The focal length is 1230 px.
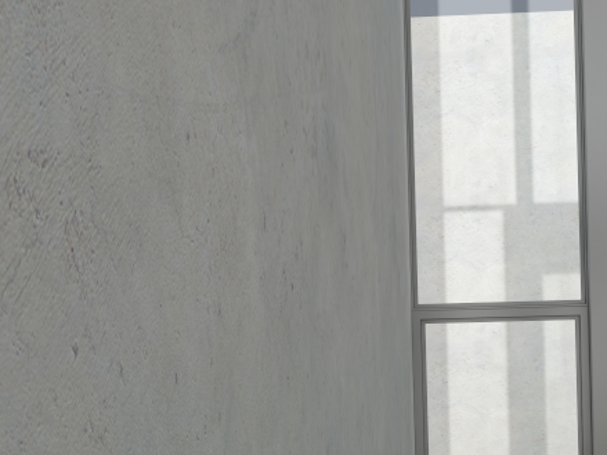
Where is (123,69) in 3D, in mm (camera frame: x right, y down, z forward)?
(-138, -120, 973)

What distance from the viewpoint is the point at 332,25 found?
2533mm

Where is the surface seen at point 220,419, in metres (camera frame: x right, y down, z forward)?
(-0.09, 0.20, 1.27)

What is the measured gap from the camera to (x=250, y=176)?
59.6 inches

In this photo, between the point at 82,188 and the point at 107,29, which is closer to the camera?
the point at 82,188

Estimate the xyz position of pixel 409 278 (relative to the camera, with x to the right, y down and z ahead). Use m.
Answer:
(0.48, 0.23, 5.49)

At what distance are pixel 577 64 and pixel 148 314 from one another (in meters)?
4.82

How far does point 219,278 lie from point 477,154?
173 inches

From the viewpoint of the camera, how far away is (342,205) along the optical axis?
2602 millimetres

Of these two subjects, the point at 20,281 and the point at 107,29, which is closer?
the point at 20,281

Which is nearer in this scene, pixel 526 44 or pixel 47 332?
pixel 47 332

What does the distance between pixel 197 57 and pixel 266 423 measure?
1.71ft

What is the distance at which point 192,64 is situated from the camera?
47.9 inches

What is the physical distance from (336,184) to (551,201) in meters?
3.21

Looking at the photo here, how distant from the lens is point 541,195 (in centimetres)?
554

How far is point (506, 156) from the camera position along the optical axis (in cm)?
557

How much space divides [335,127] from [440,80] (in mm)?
3209

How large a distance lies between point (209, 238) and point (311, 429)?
0.80 metres

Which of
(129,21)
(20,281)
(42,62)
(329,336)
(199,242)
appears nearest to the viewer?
(20,281)

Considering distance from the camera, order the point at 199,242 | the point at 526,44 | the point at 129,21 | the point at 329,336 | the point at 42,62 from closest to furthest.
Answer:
the point at 42,62, the point at 129,21, the point at 199,242, the point at 329,336, the point at 526,44

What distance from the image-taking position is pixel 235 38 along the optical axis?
1.45 metres

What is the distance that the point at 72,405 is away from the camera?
0.81 m

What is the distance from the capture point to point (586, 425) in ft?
17.7
